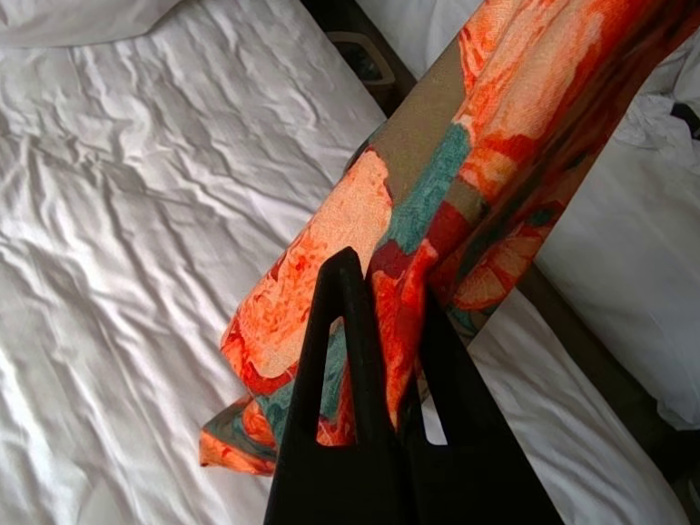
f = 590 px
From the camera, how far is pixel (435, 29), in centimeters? 152.9 centimeters
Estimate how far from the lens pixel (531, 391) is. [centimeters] 75.2 centimeters
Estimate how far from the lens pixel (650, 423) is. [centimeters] 146.4 centimeters
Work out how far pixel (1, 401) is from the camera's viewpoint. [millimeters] 525 millimeters
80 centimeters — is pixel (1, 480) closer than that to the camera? yes
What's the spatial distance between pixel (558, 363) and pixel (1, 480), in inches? 26.5 inches
